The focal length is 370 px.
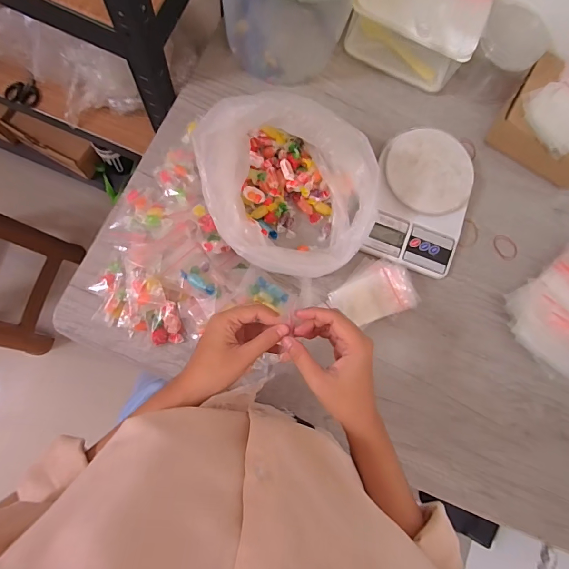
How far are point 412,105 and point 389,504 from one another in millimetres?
586

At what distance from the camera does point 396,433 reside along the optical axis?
51.5 cm

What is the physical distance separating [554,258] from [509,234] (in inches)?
2.92

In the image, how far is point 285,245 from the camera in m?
0.545

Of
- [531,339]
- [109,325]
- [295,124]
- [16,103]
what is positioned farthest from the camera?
[16,103]

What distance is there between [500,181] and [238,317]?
1.619ft

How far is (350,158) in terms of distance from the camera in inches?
17.86

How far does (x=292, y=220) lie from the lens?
54.4cm

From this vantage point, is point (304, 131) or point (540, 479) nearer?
point (304, 131)

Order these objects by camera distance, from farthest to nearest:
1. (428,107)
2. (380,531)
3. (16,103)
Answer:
1. (16,103)
2. (428,107)
3. (380,531)

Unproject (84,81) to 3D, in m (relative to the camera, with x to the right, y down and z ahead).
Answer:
(-0.422, -0.430, 0.795)

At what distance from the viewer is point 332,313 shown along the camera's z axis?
0.349m

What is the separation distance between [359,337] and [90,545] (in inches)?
9.58

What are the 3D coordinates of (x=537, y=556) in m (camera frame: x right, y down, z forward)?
(0.627, 0.673, 0.918)

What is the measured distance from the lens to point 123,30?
47.2 centimetres

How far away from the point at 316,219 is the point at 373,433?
0.318m

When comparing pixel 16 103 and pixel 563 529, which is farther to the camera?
pixel 16 103

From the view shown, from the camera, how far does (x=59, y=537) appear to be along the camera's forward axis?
0.205 m

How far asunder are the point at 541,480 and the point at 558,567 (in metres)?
0.570

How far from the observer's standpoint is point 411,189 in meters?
0.553

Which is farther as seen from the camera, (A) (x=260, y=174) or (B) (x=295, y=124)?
(A) (x=260, y=174)

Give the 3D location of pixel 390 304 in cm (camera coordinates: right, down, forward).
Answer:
(14.7, 2.7, 51.5)

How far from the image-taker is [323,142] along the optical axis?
42.8 cm
